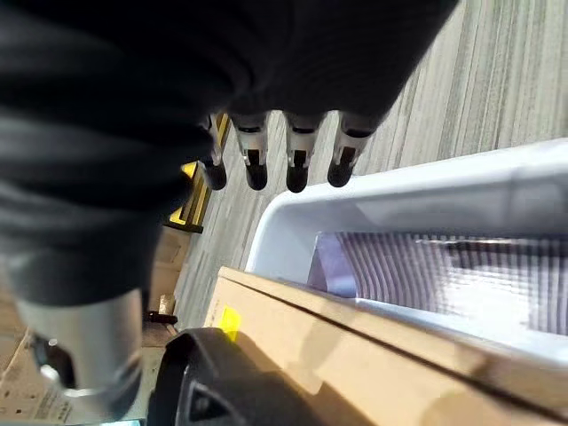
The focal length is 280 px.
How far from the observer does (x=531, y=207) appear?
0.506ft

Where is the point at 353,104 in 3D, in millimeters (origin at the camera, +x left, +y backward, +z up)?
(-25, -86, 37)

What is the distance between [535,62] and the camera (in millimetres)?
530

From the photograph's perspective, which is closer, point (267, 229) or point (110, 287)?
point (110, 287)

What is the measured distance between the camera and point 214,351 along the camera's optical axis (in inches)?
4.71

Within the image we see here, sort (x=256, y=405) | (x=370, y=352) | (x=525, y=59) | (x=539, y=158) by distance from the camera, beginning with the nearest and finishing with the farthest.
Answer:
(x=256, y=405), (x=370, y=352), (x=539, y=158), (x=525, y=59)

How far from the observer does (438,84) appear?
0.675m

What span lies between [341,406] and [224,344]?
54mm

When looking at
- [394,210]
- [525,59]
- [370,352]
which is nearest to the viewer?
[370,352]

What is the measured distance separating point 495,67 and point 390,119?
9.09 inches

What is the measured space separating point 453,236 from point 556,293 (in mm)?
62

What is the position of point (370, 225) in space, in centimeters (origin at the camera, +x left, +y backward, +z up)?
(-8.6, -24.3, 0.0)

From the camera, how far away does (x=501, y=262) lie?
7.30 inches

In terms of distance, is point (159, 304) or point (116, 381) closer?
point (116, 381)

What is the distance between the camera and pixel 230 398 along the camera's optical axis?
0.085 metres

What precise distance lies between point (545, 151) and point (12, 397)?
4.404 feet

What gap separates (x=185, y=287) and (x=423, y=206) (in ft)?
4.805

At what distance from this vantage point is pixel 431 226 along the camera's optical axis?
0.208m

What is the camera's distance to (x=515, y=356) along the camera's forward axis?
7.9cm

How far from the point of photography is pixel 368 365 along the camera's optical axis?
0.347ft

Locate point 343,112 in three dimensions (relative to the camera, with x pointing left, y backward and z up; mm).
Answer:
(-24, -93, 37)

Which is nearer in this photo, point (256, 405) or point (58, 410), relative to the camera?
point (256, 405)

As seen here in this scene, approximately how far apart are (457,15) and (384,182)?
0.775m
